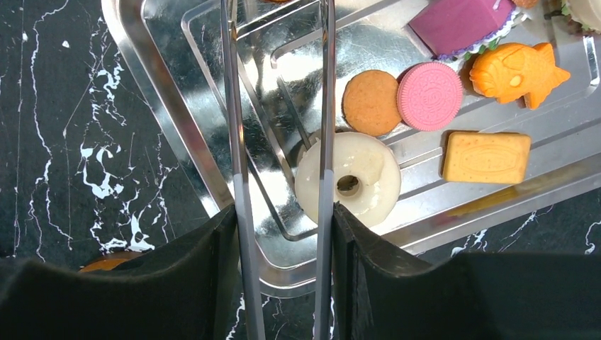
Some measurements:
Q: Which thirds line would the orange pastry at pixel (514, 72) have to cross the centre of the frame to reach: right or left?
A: left
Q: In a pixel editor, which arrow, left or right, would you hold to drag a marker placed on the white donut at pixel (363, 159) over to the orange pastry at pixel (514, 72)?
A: right
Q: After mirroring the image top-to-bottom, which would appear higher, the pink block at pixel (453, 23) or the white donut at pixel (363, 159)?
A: the white donut
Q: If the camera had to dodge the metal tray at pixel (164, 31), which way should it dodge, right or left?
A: right
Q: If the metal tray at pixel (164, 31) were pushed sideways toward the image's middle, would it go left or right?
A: right
